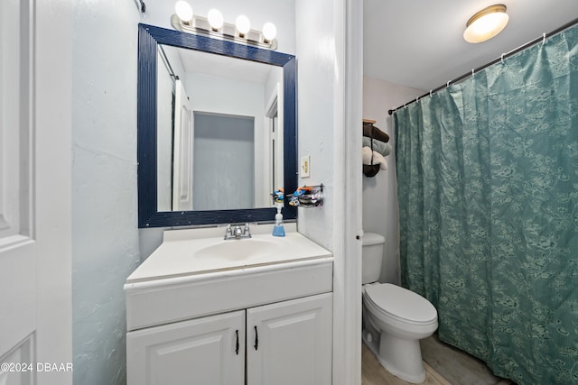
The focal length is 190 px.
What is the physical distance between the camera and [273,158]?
1264 millimetres

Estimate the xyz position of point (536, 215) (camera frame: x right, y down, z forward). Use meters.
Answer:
(1.26, 0.12, 0.97)

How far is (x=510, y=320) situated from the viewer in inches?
42.1

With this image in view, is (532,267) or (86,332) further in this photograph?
(532,267)

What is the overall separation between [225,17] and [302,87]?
2.11 feet

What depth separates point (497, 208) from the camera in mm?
1116

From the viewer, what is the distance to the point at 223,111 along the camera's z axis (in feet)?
3.88

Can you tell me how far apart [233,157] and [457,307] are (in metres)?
1.83

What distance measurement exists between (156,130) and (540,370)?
2329 mm

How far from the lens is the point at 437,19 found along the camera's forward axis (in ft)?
3.82

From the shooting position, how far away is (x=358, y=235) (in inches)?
31.5

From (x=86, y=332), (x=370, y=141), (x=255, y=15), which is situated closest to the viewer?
(x=86, y=332)

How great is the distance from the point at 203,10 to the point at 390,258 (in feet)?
7.77

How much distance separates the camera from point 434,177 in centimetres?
147

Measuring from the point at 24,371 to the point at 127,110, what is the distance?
94cm

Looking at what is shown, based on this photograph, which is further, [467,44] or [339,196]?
[467,44]

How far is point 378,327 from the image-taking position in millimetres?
1245

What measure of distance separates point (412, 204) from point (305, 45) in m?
1.45

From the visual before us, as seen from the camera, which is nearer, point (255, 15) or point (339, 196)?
point (339, 196)

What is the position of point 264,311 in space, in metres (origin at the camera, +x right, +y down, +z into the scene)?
(-0.10, 0.47, 0.75)

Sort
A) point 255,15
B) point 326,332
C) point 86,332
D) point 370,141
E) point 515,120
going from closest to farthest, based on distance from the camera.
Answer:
point 86,332, point 326,332, point 515,120, point 255,15, point 370,141

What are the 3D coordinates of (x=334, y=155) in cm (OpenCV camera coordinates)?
(20, -16, 83)

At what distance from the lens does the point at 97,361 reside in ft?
2.09
